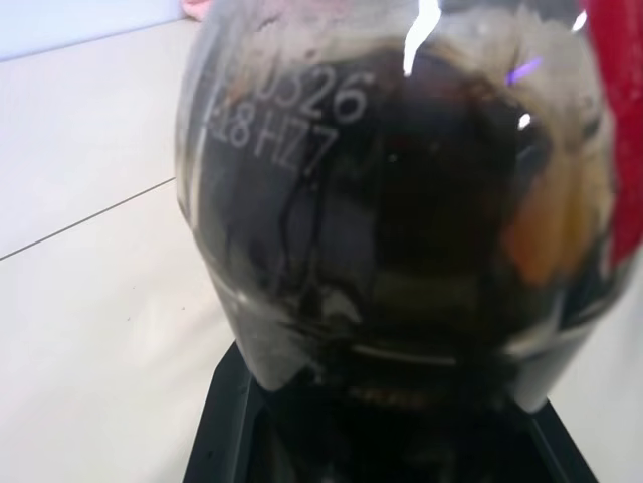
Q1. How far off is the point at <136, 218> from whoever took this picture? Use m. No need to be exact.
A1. About 0.25 m.

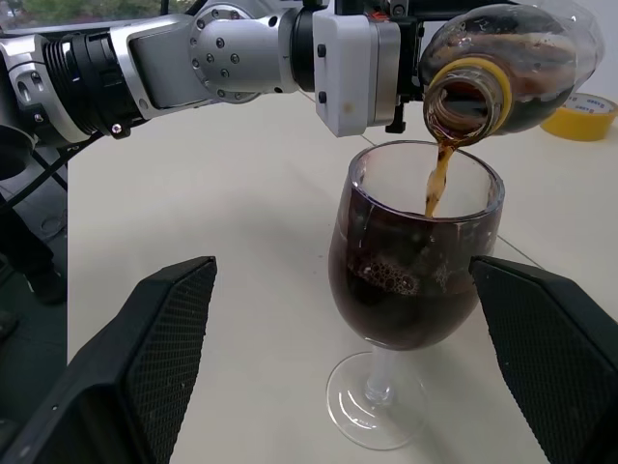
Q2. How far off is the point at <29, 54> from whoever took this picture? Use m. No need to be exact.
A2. About 0.21 m.

